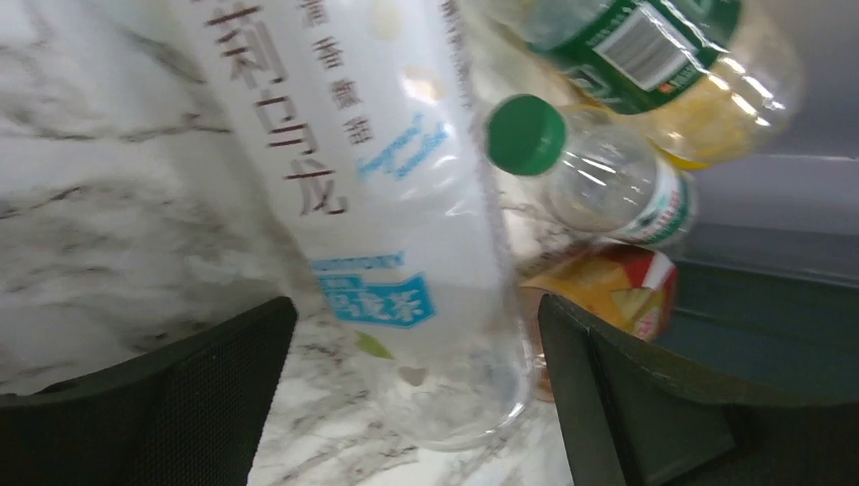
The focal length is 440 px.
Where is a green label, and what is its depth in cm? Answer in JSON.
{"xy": [651, 45], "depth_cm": 16.0}
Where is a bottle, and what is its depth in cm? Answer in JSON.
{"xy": [589, 167], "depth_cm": 22.1}
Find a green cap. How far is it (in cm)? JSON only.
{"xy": [526, 129], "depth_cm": 17.6}
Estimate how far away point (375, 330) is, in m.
0.117
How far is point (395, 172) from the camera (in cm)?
9.4
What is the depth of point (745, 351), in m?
0.321
